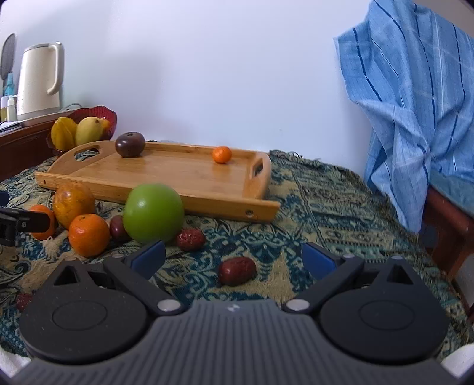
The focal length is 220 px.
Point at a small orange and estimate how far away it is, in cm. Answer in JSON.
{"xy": [222, 154], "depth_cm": 40.1}
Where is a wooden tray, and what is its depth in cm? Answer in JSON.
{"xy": [183, 177], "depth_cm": 33.3}
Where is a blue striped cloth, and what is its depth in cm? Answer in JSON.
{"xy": [409, 103], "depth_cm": 36.6}
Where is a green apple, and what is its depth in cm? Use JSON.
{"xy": [153, 213], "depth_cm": 17.5}
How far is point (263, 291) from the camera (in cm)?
15.7
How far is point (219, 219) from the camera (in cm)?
24.1
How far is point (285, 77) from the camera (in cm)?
58.0
